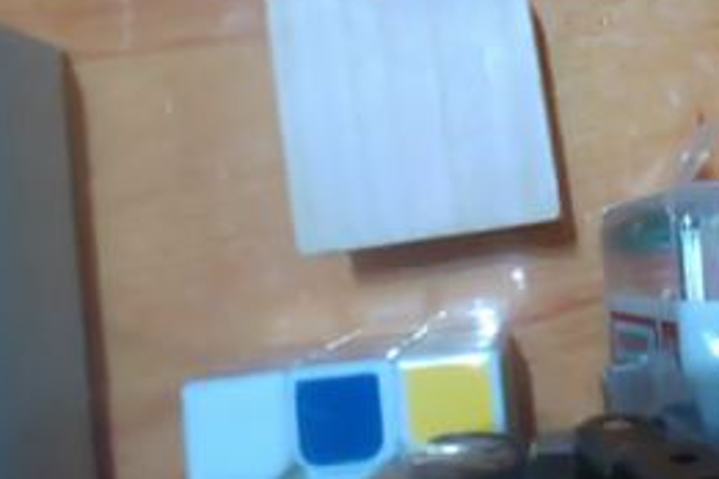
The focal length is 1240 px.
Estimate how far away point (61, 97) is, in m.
0.27
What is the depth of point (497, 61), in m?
0.23
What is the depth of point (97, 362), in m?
0.27
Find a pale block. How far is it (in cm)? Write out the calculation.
Location: (400, 48)
Opposite edges: (282, 125), (541, 87)
Apparent span = sqrt((541 - 282)**2 + (125 - 87)**2) = 262 px
Real span ~ 4.8 cm
Distance from the camera = focal length * real span / apparent span = 1240 * 4.8 / 262 = 22.7 cm
